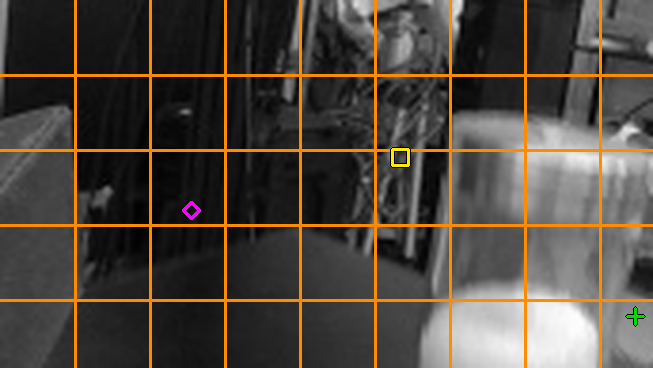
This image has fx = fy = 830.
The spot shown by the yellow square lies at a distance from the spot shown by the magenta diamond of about 101 cm.
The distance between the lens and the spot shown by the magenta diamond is 144 cm.
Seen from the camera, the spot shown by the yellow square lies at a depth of 234 cm.
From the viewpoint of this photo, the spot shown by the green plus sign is 258 cm away.
